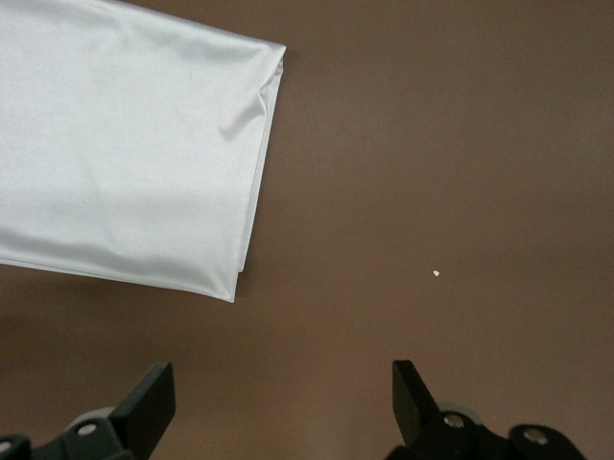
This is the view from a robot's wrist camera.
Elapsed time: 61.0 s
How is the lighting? Somewhat dim, with soft reflections
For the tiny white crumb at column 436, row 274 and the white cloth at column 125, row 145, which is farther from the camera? the tiny white crumb
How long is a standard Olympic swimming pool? A standard Olympic swimming pool is 50 metres long.
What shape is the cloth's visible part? It is a flat, folded shape with mostly straight edges and a pointed corner.
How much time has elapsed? 61.0 s
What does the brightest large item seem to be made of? Smooth, shiny fabric
